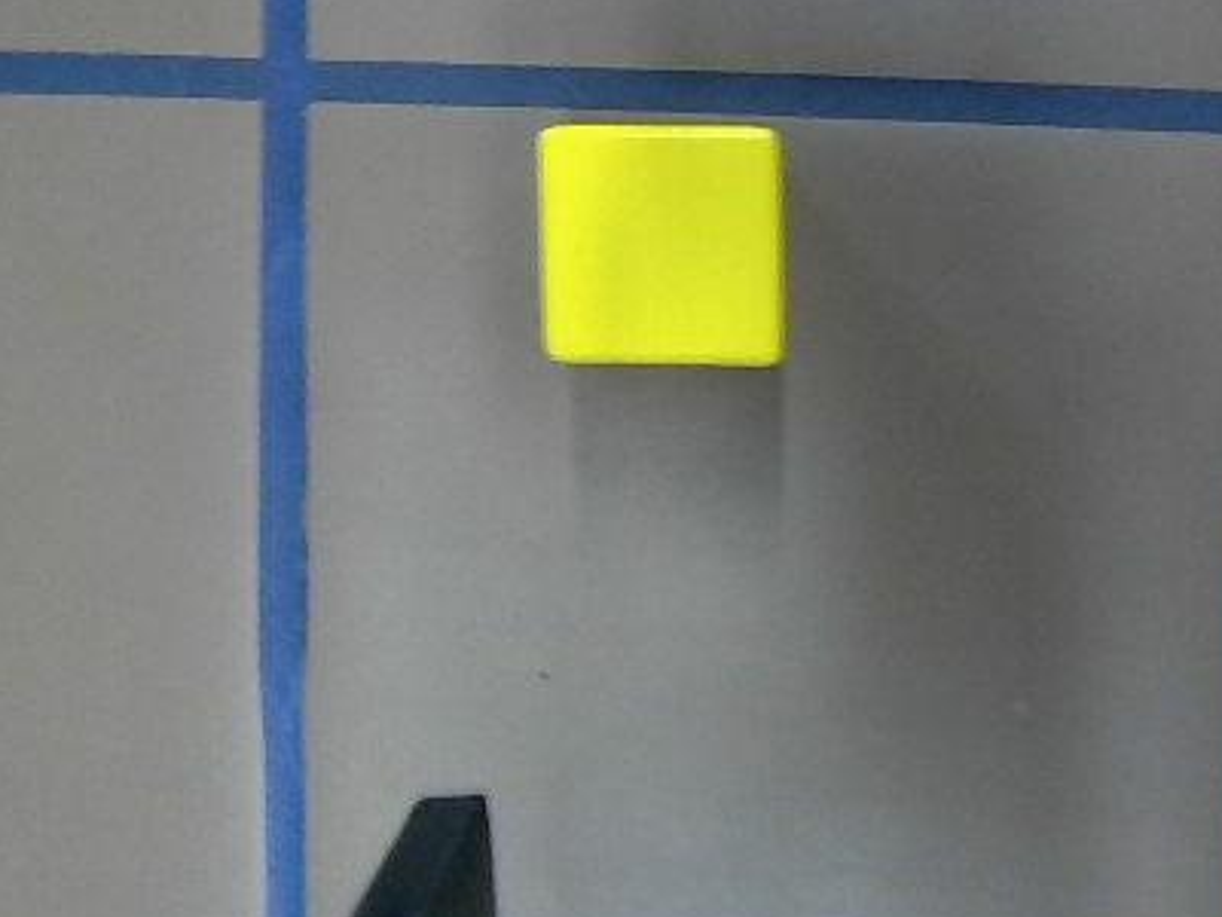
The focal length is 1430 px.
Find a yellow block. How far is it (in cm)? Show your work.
Location: (658, 212)
Endpoints: (542, 244), (780, 244)
Span in the image = 780 - 542 = 238 px
Real span ~ 4.9 cm
Distance = focal length * real span / span in the image = 1430 * 4.9 / 238 = 29.4 cm
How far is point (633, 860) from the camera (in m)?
0.358
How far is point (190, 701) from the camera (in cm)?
35.8
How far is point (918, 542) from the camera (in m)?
0.353
